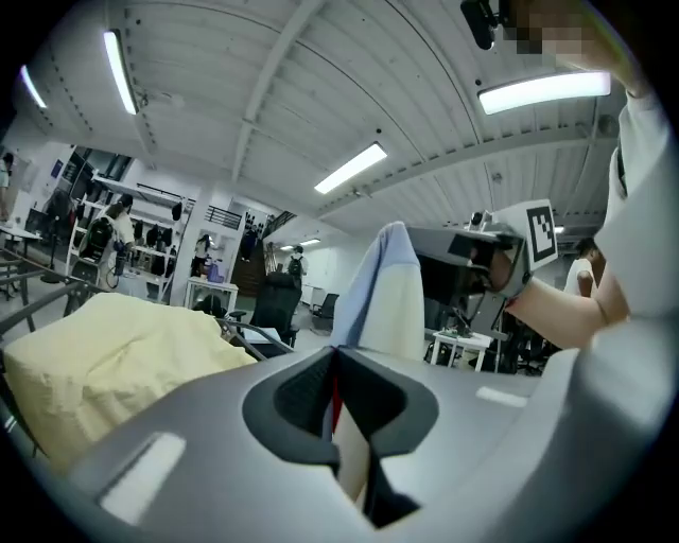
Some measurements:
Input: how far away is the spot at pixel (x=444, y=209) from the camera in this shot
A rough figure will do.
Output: 2.7 meters
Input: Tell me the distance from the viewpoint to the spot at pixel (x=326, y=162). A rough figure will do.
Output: 2.2 meters
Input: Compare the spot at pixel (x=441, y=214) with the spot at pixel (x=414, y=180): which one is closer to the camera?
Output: the spot at pixel (x=414, y=180)
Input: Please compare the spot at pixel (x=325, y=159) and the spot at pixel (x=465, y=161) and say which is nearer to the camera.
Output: the spot at pixel (x=465, y=161)
